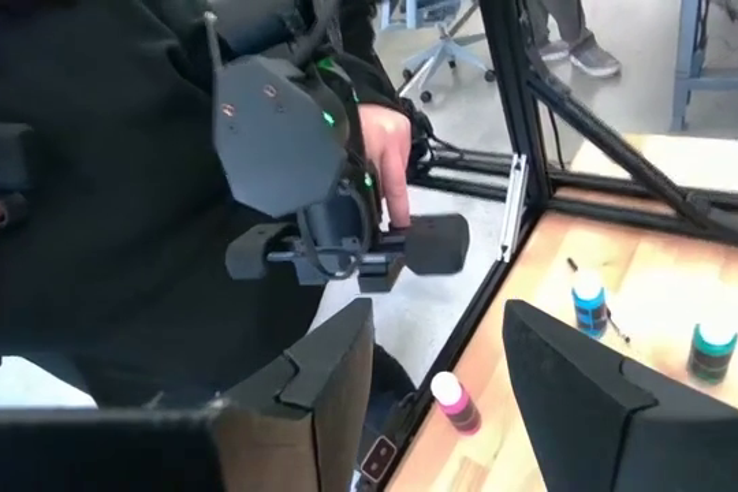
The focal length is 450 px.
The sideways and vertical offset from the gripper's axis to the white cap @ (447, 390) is 3.6 cm to the right and 24.0 cm down.
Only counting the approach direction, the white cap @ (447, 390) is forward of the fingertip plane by 26.9 cm.
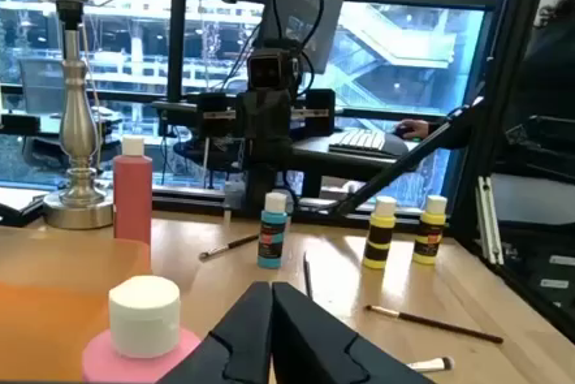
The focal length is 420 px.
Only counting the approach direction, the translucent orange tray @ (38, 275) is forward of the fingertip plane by 34.1 cm.
